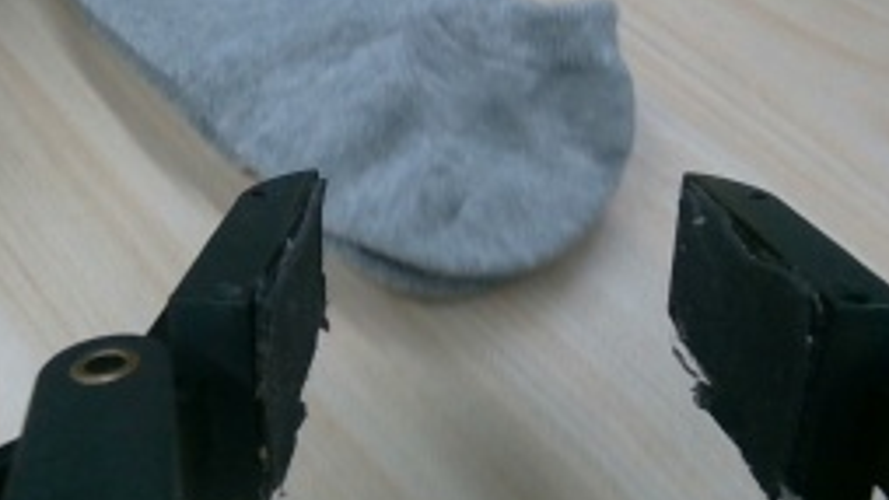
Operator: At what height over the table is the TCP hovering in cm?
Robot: 4.7
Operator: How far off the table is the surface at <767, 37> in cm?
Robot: 0.0
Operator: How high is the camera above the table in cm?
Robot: 14.8
